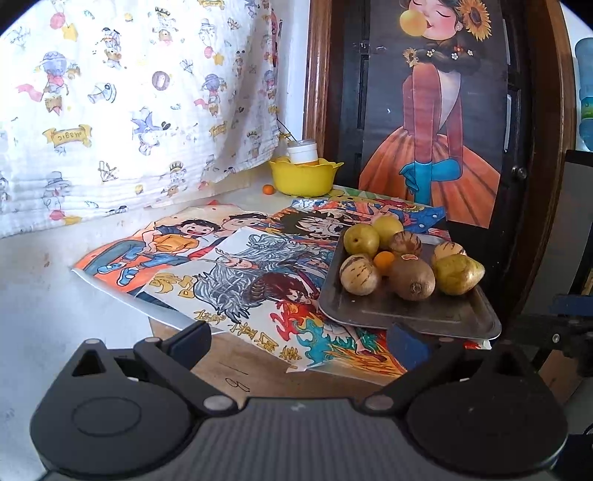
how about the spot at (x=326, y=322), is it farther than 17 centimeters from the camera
yes
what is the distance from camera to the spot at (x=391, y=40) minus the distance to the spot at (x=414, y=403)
74.9 centimeters
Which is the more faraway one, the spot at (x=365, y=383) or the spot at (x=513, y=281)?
the spot at (x=513, y=281)
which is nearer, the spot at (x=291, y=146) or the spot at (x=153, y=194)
the spot at (x=153, y=194)
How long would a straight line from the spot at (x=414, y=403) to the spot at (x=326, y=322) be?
21.1 centimeters
